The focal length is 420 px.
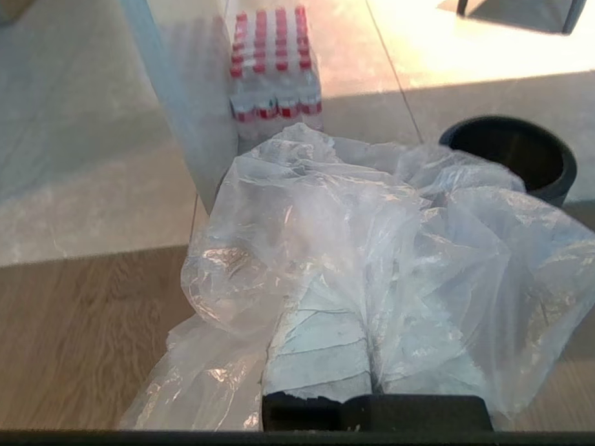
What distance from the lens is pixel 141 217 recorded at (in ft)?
3.455

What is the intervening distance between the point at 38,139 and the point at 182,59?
0.850 m

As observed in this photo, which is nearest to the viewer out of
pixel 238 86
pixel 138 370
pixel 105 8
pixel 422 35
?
pixel 138 370

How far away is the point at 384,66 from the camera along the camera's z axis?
1403mm

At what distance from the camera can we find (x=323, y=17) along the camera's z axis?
1.701m

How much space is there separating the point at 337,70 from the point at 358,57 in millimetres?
106

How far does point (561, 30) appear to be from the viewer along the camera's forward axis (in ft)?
4.792

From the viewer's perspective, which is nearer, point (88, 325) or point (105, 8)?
point (88, 325)

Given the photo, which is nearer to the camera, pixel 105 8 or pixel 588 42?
pixel 588 42

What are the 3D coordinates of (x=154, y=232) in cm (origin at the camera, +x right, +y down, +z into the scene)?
(-34.3, 2.2, 101.8)

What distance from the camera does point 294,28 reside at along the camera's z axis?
3.941ft

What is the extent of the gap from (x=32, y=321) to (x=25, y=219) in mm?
330

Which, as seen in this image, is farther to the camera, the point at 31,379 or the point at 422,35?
the point at 422,35

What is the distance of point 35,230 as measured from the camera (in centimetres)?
106.7

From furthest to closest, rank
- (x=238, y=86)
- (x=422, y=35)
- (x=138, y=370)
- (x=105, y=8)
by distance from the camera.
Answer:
(x=105, y=8) → (x=422, y=35) → (x=238, y=86) → (x=138, y=370)

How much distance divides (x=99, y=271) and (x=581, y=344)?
0.992 m

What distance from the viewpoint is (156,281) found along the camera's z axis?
92.1 cm

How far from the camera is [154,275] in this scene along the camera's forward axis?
0.932 metres

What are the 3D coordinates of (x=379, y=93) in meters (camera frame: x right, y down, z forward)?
(0.258, -0.406, 1.297)

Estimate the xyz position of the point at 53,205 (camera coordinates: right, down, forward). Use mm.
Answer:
(-639, -46, 1122)

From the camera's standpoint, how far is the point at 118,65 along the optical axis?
159.9 cm

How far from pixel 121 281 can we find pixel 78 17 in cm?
160.7

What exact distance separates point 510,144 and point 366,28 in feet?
3.622
